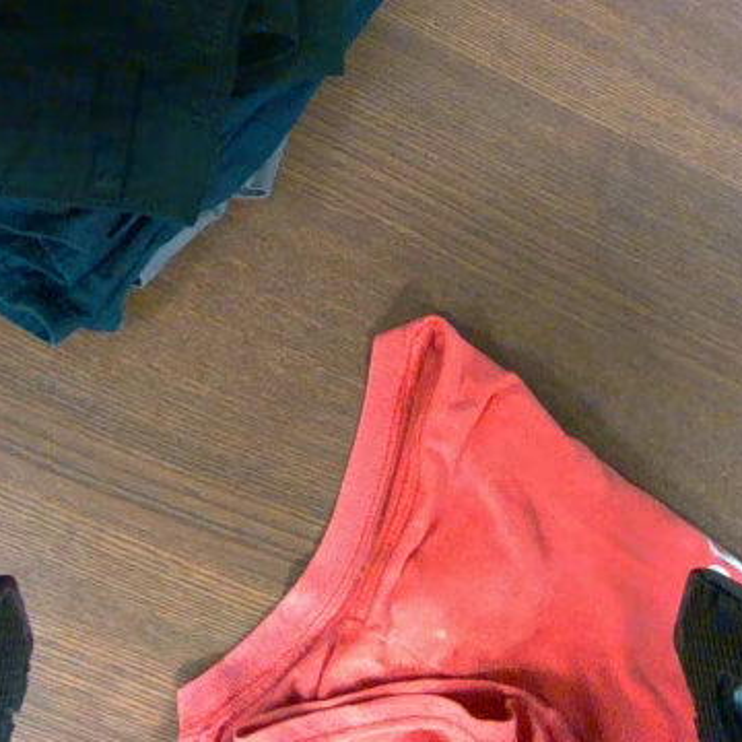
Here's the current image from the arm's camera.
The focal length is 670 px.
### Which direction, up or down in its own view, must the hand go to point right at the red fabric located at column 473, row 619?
down

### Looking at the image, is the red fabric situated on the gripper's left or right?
right

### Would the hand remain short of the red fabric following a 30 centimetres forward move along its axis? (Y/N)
N

